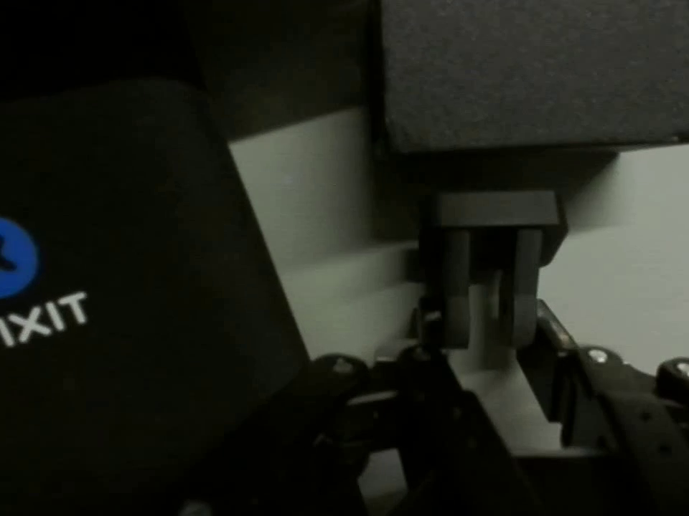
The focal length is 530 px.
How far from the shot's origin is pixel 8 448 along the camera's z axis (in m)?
0.15

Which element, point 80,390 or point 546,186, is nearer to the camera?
point 80,390

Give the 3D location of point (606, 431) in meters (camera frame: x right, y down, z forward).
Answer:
(0.048, 0.032, 0.094)

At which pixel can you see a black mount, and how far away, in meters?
[542, 79], 0.124 meters

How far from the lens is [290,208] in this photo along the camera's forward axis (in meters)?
0.17

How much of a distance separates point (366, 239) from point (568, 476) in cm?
10.4

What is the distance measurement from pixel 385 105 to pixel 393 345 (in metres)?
0.09

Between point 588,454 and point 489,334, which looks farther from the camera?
point 489,334

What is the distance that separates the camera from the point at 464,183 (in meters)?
0.17

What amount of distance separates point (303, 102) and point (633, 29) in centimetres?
9.5

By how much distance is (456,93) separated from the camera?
125mm

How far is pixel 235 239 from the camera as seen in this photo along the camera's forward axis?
155mm

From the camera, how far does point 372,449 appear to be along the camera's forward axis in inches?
4.74

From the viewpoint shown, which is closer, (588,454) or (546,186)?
(588,454)

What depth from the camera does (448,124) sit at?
4.96 inches

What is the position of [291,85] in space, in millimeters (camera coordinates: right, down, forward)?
(-16, -55, 169)

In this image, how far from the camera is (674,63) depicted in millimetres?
122
